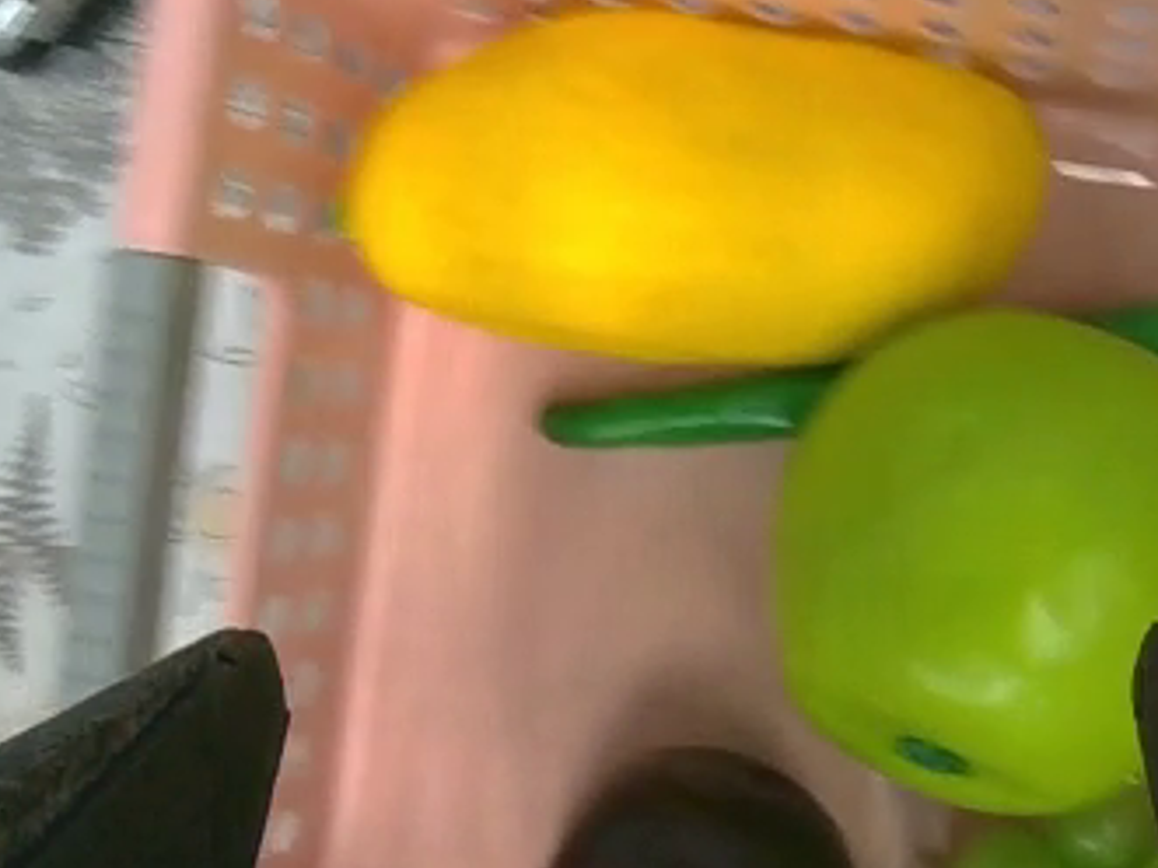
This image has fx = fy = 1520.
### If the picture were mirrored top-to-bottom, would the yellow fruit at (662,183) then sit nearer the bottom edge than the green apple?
Yes

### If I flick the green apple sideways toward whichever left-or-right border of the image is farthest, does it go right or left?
Left

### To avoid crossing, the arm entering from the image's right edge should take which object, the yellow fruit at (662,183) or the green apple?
The green apple

